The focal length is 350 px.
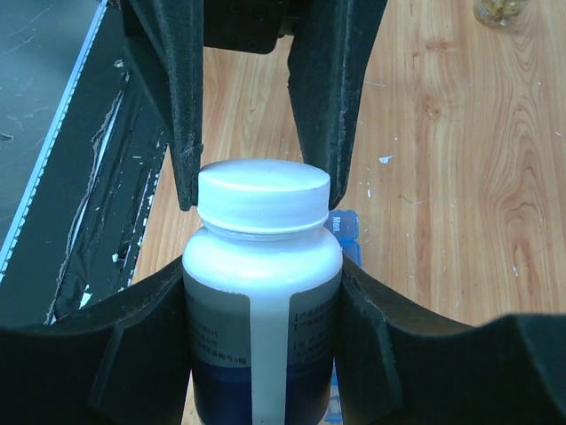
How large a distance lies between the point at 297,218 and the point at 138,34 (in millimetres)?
98

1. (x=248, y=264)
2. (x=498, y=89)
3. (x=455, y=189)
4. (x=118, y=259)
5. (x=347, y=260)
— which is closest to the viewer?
(x=248, y=264)

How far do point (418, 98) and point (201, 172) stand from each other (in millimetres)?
350

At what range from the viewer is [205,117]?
36.9 centimetres

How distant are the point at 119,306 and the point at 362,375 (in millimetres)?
62

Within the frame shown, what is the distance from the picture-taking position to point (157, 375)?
9.1 centimetres

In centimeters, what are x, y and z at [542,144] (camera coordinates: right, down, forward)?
(27.4, -7.2, 36.2)

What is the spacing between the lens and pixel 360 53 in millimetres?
100

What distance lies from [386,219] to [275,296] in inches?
10.54

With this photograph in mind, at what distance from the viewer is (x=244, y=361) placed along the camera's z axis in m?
0.094

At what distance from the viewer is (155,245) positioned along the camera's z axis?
0.325m

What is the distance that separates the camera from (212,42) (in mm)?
141

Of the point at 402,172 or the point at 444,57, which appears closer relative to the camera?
the point at 402,172

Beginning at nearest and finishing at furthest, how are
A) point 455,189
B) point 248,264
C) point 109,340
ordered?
point 109,340 < point 248,264 < point 455,189

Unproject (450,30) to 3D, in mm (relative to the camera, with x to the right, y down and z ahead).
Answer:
(201, -218, 409)

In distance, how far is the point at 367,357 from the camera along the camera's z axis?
0.078 m

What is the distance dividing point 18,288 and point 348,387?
33.2cm

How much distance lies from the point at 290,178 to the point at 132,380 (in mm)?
61

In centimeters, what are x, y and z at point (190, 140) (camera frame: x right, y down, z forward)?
(-2.5, -1.9, 9.3)

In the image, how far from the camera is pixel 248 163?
10.8 cm

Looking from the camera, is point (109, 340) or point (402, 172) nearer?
point (109, 340)

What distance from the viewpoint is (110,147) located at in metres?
0.355

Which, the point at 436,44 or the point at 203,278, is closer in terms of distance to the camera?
the point at 203,278
